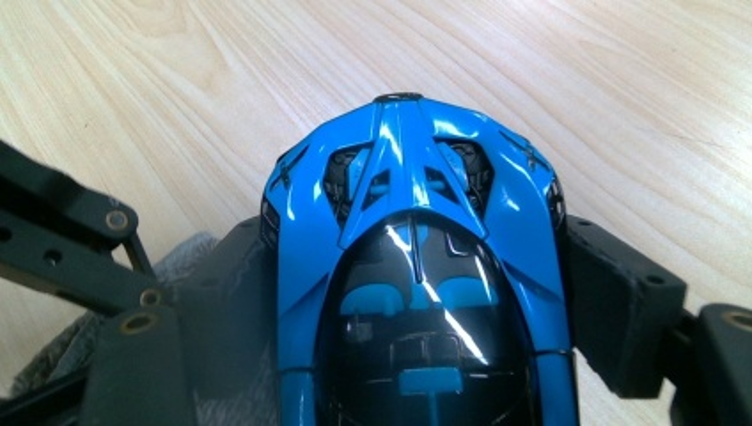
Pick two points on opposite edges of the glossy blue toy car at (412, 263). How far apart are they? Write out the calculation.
Physical span: about 5.2 cm
Edge pixels: (278, 272), (558, 254)
Apparent span = sqrt((558 - 278)^2 + (272 - 254)^2) = 281 px
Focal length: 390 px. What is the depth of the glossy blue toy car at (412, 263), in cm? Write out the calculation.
Depth = focal length * physical span / apparent span = 390 * 5.2 / 281 = 7.2 cm
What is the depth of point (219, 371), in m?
0.06
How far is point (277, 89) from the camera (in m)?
0.22
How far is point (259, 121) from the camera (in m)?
0.21
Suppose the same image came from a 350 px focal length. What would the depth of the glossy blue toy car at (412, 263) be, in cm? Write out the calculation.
Depth = focal length * physical span / apparent span = 350 * 5.2 / 281 = 6.5 cm
